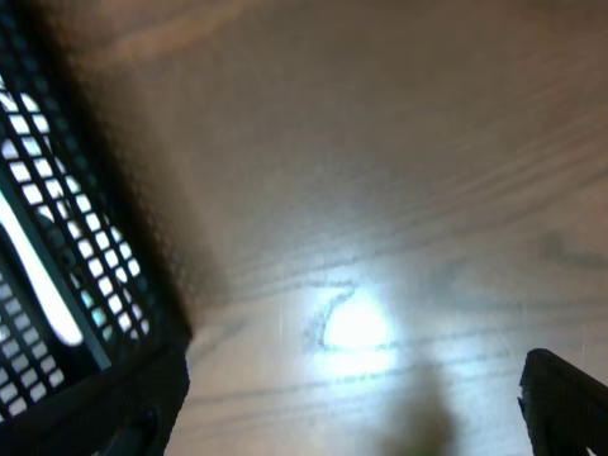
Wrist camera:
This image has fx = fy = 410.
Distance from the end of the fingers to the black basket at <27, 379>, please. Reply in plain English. The black basket at <27, 379> is located 30.1 cm from the end effector's fingertips.
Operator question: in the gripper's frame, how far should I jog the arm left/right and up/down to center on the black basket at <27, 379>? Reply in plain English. The alignment correction needed for the black basket at <27, 379> in gripper coordinates is 22.6 cm to the left and 14.3 cm down.
